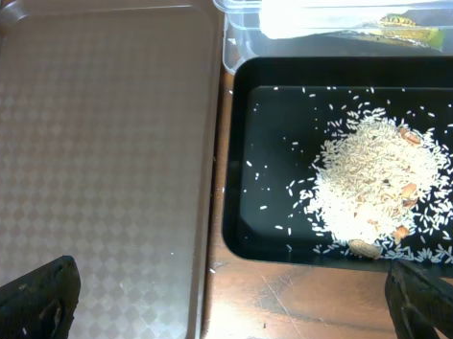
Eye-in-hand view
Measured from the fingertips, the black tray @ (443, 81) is 314 millimeters away.
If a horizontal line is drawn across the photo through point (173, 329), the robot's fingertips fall above it.
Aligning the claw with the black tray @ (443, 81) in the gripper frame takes 206 millimeters right and 26 millimeters up.
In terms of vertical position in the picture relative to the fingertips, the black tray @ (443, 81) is further up.
